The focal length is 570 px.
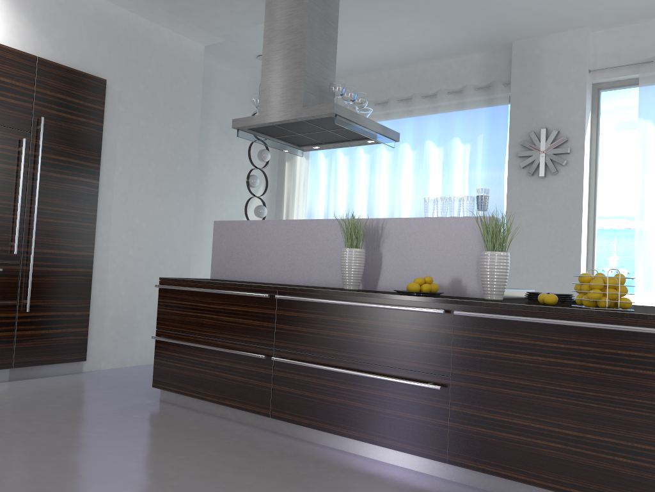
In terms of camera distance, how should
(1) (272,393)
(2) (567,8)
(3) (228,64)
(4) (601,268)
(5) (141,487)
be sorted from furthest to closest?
(3) (228,64) → (4) (601,268) → (2) (567,8) → (1) (272,393) → (5) (141,487)

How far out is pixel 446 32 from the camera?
591cm

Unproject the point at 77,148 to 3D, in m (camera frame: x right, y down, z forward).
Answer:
(-2.06, -0.80, 4.67)

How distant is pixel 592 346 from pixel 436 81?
4.98 m

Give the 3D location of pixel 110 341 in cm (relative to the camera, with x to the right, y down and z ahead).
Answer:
(-191, 85, 501)

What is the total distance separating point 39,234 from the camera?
443cm

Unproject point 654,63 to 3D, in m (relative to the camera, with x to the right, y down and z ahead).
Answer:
(3.04, -1.70, 5.28)

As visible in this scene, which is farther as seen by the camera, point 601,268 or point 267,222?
point 601,268

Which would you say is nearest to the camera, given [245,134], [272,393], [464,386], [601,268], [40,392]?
[464,386]

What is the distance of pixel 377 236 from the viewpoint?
3498 mm

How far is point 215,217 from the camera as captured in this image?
23.4 ft

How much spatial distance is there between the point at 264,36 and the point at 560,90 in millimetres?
3160

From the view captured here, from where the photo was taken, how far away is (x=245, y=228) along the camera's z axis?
4.16m

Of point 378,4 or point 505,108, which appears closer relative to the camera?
point 378,4

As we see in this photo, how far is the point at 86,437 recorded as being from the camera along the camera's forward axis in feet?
9.98

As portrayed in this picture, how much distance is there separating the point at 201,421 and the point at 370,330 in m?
1.30

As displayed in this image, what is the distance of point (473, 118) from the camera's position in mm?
6299

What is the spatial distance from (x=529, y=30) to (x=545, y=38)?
0.22 metres

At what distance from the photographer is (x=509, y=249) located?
5895mm

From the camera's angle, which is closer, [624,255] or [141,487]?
[141,487]

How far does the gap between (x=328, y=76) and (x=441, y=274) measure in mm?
1873

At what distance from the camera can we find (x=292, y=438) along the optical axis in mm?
3218

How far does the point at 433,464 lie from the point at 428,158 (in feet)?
14.7
